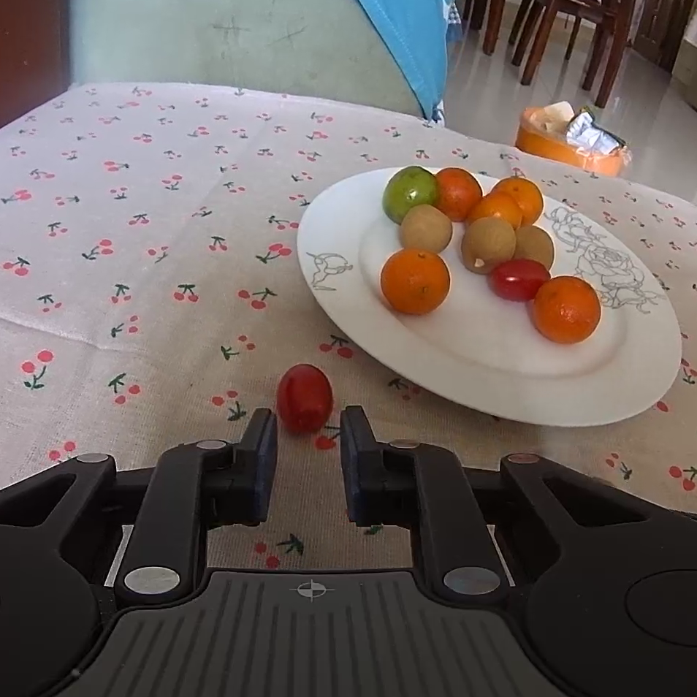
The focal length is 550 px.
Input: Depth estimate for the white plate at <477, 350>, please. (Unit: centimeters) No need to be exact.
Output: 22 centimeters
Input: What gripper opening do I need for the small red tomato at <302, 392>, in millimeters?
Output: 19 millimeters
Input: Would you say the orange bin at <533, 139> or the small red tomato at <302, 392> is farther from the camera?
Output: the orange bin
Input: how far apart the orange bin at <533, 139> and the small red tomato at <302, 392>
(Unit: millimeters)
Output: 761 millimeters
